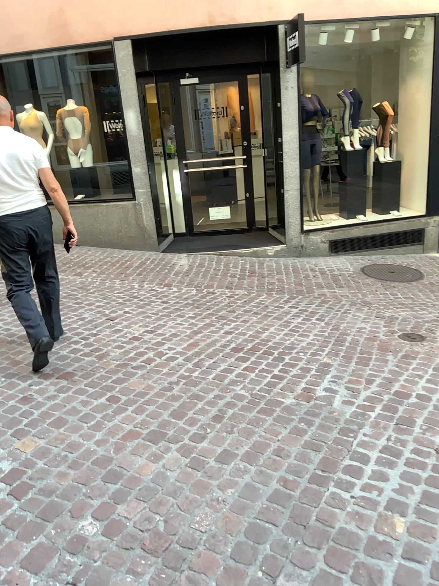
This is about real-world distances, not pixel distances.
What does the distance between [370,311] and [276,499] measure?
2.64 meters

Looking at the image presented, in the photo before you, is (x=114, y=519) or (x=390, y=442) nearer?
(x=114, y=519)

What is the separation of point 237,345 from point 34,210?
1.65 metres

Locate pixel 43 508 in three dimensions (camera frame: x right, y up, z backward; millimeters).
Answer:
(-734, -898, -2016)

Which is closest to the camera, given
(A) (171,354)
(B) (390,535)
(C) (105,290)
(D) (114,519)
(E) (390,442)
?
(B) (390,535)

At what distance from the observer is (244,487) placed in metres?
2.08

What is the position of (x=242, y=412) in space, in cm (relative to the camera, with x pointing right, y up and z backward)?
(12, -65, -264)

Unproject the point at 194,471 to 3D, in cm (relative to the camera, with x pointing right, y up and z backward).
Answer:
(-12, -81, -218)

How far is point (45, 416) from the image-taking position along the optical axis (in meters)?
2.60

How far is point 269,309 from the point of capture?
4355 mm

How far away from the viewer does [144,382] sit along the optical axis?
9.70 feet

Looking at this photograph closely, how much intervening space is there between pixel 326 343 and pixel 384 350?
401mm

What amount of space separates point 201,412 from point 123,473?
1.93 feet

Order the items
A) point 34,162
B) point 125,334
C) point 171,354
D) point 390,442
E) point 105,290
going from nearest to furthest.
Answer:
point 390,442, point 34,162, point 171,354, point 125,334, point 105,290

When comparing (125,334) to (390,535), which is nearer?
(390,535)

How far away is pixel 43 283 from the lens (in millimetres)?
3316

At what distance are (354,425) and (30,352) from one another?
217cm

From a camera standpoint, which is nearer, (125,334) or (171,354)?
(171,354)

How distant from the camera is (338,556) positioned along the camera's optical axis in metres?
1.74

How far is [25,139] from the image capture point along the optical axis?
9.91 ft

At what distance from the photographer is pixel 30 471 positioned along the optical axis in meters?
2.22

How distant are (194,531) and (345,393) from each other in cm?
130

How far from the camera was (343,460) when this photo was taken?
88.0 inches
